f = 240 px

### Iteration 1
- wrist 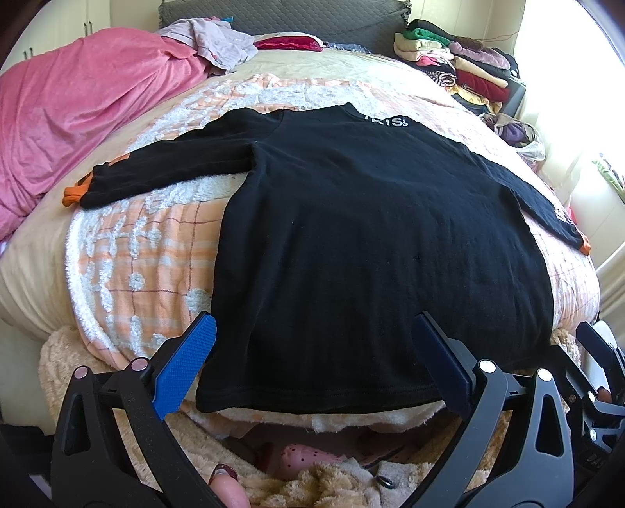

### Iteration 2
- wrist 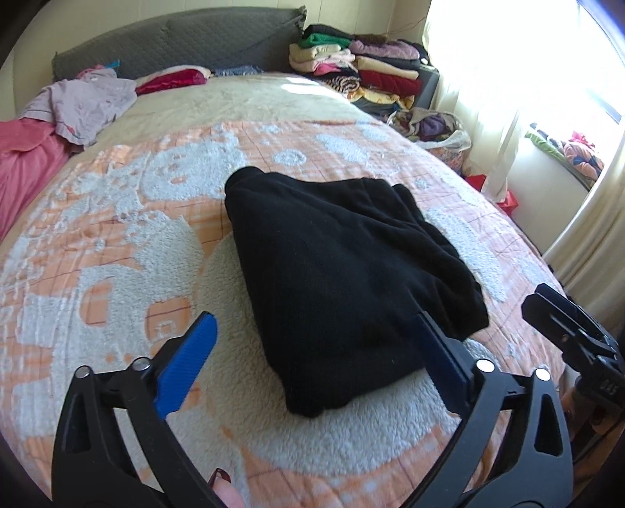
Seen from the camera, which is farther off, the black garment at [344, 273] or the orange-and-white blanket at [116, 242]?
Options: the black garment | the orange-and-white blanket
the orange-and-white blanket
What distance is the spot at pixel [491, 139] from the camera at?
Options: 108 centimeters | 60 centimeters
108 centimeters
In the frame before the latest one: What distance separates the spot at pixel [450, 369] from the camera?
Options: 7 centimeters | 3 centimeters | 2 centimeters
7 centimeters
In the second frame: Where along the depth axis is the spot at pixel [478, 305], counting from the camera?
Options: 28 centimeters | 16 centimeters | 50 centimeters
16 centimeters
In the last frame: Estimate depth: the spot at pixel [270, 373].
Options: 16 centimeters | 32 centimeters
16 centimeters
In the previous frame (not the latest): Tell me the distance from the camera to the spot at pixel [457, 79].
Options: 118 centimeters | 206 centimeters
118 centimeters
